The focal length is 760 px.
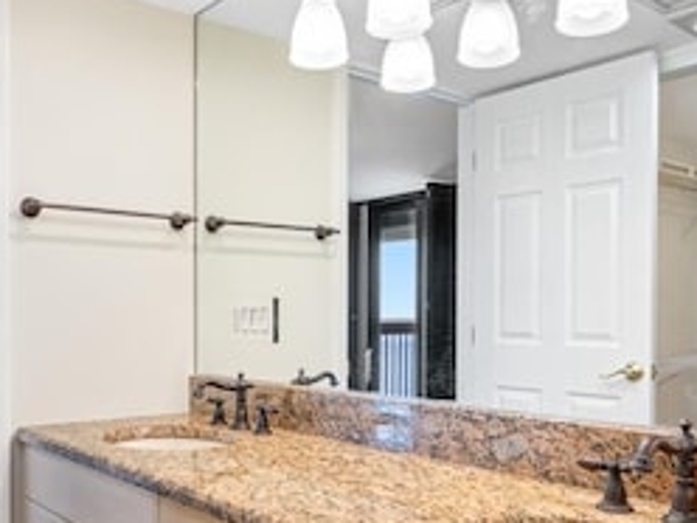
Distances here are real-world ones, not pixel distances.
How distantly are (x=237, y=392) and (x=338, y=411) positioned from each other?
39cm

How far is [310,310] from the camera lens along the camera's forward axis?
2.28 meters

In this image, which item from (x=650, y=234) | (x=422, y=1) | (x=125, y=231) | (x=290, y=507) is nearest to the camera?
(x=290, y=507)

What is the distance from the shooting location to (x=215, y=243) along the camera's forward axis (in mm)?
2490

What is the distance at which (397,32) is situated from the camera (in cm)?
190

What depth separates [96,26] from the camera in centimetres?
229

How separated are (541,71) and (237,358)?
1.29m

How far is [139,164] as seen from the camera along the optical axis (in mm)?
2352

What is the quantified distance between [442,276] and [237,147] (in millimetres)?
941

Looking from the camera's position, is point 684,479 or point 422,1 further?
point 422,1

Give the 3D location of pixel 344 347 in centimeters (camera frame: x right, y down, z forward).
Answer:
(-2, 25, 212)

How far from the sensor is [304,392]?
7.02ft

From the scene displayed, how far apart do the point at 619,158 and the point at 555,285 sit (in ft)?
0.92

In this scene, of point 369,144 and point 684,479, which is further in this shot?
point 369,144

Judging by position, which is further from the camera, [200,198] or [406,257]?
[200,198]

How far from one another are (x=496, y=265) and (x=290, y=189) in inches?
34.0

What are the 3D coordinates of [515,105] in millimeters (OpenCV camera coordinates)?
(356, -334, 1723)

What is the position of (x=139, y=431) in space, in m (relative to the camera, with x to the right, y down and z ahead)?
(-0.60, 0.49, 2.09)

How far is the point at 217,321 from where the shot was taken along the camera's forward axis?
2460 millimetres

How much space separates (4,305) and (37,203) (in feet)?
0.98

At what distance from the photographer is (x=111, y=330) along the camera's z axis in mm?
2274

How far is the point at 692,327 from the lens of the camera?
4.62 feet

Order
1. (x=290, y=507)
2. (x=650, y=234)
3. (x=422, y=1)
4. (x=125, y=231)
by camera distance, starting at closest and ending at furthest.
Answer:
(x=290, y=507) < (x=650, y=234) < (x=422, y=1) < (x=125, y=231)
